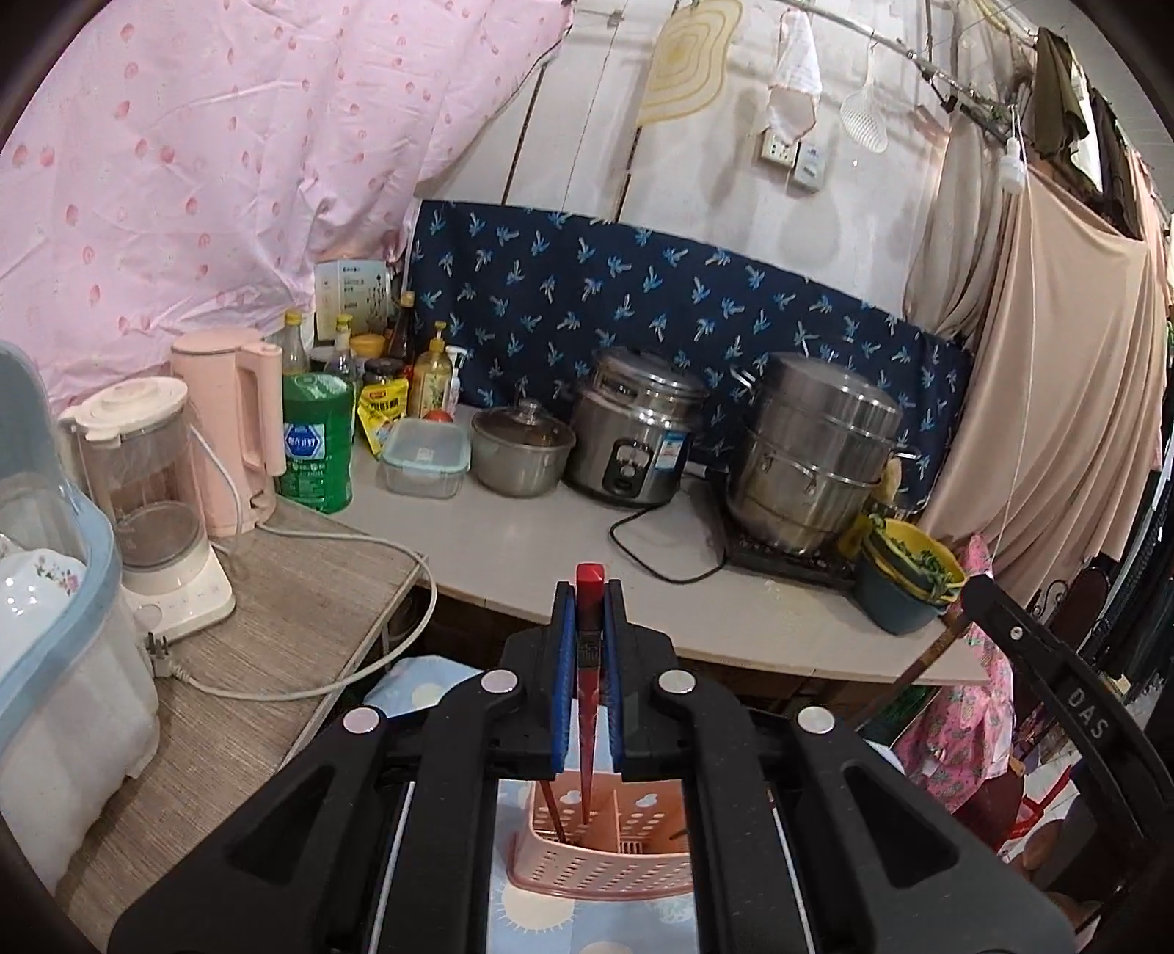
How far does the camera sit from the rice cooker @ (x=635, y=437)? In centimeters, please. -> Around 76.8 cm.
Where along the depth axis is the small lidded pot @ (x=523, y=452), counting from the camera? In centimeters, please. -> Roughly 74.3 cm.
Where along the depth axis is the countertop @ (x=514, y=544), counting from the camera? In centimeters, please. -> Roughly 65.9 cm.
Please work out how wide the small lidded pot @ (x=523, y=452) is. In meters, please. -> Around 0.172 m across.
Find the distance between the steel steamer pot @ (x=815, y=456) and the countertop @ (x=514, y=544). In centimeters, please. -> Just about 49.0 cm.
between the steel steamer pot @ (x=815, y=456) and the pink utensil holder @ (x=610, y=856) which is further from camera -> The farther one is the steel steamer pot.
